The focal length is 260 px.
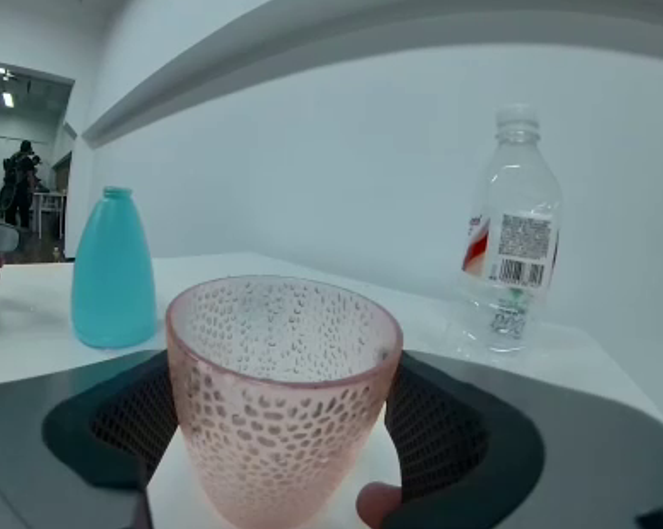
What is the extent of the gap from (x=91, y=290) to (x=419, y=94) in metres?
0.678

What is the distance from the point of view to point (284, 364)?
111mm

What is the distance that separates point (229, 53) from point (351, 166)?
69.5 centimetres

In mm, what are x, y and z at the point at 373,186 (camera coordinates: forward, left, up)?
(599, -102, 181)

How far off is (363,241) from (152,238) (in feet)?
3.769

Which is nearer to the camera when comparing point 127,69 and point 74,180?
point 127,69

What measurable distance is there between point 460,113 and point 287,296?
22.99 inches

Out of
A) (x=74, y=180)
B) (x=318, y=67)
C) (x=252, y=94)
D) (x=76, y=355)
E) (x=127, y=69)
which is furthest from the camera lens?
(x=74, y=180)

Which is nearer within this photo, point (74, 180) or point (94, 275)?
point (94, 275)

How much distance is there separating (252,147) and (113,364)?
0.848 metres

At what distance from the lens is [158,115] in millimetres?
1092

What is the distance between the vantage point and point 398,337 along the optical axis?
0.084 metres

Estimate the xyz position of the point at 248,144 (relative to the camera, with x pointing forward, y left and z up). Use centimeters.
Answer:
(77.8, 27.1, 40.5)

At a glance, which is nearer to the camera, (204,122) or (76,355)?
(76,355)

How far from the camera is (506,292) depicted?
0.523 feet

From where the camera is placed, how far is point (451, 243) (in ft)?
1.736

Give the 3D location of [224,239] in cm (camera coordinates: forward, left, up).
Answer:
(86.6, 37.9, 8.4)

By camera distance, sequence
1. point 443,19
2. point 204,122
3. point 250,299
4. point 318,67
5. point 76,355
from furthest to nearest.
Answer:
point 204,122
point 318,67
point 443,19
point 76,355
point 250,299

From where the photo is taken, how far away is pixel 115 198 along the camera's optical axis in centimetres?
16.6

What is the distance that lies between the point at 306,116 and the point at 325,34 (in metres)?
0.271

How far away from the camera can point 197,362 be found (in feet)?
0.187

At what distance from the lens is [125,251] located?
169 mm

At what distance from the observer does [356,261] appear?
0.638 metres
